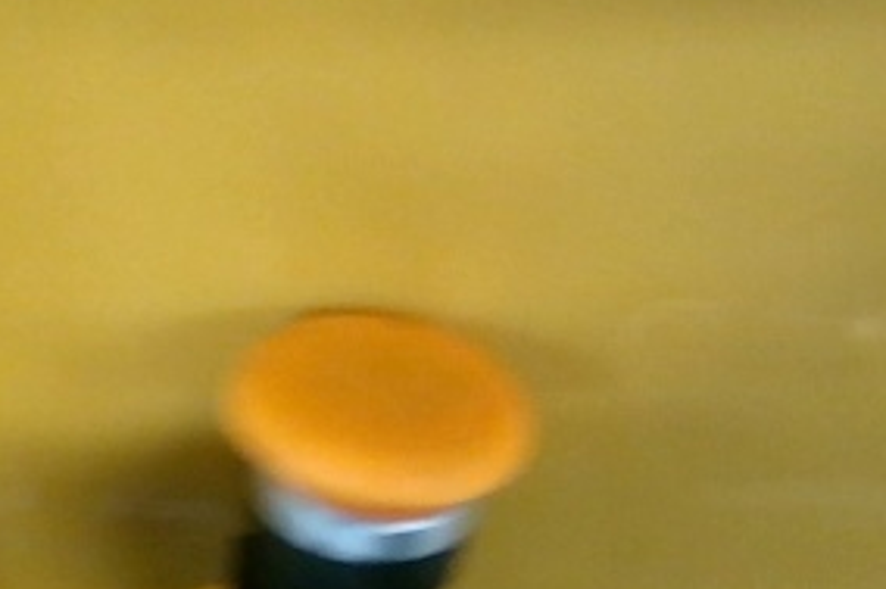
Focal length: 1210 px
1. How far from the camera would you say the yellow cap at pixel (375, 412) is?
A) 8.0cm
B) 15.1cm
B
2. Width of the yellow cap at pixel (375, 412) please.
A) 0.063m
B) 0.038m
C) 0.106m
B
